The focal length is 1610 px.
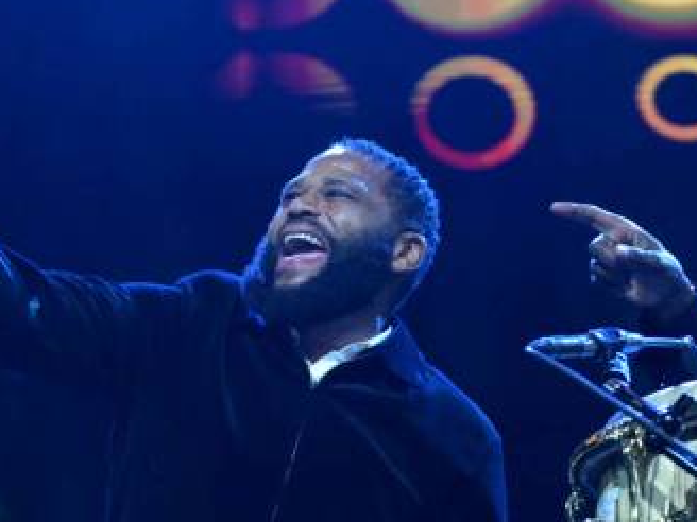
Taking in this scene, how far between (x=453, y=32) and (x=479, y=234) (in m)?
0.57

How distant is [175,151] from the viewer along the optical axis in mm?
4527

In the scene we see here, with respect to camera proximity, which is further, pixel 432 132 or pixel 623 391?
pixel 432 132

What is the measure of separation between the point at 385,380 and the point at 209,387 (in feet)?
1.29

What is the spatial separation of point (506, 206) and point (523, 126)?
23 centimetres

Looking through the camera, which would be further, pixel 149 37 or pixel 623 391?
pixel 149 37

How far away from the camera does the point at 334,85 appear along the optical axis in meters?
4.51

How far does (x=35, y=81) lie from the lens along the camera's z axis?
4.58m

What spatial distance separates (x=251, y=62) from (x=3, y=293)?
1.32m

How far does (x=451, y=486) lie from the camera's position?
11.6ft

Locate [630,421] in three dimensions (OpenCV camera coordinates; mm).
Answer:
(474, 270, 2689)

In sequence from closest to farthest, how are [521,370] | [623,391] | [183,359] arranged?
[623,391], [183,359], [521,370]

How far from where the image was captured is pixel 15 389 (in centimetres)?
425

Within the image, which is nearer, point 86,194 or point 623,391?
point 623,391

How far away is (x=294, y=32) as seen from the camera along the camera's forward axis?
4540mm

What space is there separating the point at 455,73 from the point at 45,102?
115 centimetres

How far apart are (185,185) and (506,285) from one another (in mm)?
934

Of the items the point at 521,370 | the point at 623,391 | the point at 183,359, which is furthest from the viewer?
the point at 521,370

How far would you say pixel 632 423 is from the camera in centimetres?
268

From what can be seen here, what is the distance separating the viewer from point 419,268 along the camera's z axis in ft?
13.5

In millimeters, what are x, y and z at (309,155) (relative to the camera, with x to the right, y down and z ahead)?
(-109, -293, 4507)

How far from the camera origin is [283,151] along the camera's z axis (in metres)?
4.51

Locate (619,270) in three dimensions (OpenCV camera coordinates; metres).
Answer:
(0.56, 0.02, 3.33)
